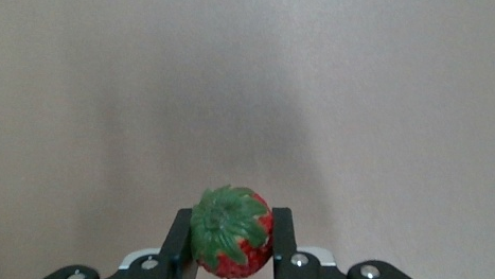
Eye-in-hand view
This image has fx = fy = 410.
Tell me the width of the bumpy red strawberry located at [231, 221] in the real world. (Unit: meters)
0.027 m or so.
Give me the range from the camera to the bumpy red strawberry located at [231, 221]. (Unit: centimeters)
I'd say 13.6 cm.
